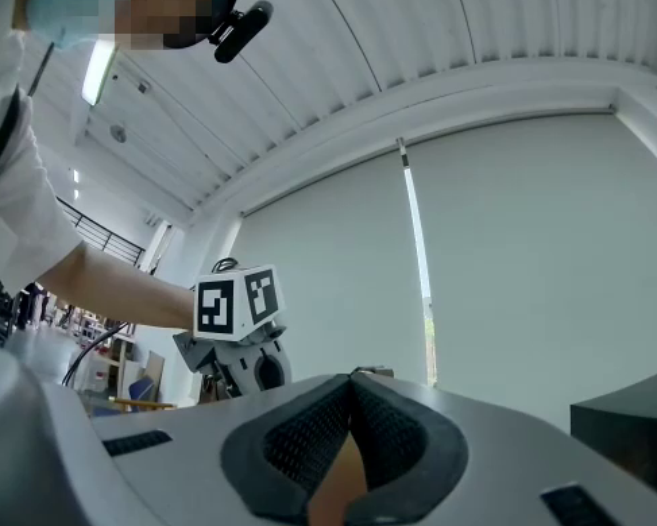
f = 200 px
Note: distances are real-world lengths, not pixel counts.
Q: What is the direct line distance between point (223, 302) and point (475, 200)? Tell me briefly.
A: It comes to 107.6 cm.
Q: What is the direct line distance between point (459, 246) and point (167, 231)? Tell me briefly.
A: It comes to 647.4 cm.
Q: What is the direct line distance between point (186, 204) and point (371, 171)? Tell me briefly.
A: It comes to 237.1 cm.
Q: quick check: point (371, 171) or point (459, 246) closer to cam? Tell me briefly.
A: Point (459, 246) is in front.
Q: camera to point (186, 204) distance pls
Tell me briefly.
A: It's roughly 237.6 cm from the lens.
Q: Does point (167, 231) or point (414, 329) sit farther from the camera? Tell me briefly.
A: Point (167, 231) is deeper.
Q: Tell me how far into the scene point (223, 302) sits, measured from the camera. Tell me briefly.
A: Roughly 18.8 cm from the viewpoint.
